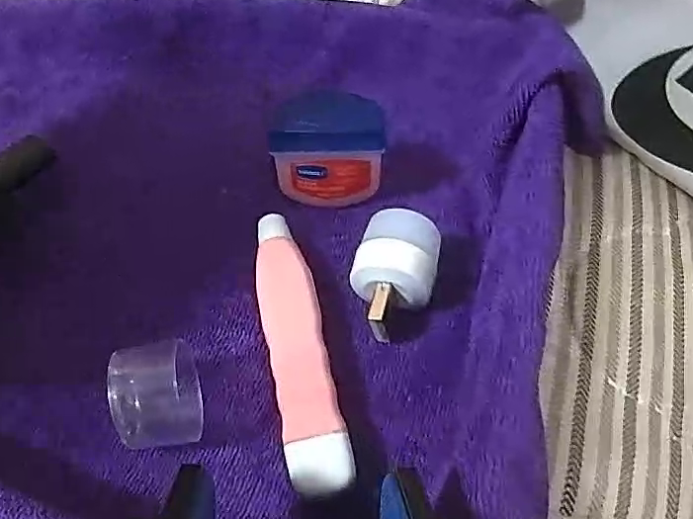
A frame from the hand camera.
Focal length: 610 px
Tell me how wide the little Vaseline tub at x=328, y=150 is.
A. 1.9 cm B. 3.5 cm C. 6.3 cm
B. 3.5 cm
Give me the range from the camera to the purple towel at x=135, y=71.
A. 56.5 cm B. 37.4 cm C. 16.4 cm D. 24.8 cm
D. 24.8 cm
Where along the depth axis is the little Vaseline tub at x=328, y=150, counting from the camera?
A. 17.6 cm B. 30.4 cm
A. 17.6 cm
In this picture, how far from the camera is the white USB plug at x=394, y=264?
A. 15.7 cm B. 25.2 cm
A. 15.7 cm
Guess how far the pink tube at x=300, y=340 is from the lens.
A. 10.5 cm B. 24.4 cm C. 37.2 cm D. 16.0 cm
D. 16.0 cm
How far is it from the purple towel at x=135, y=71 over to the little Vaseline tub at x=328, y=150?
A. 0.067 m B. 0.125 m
B. 0.125 m
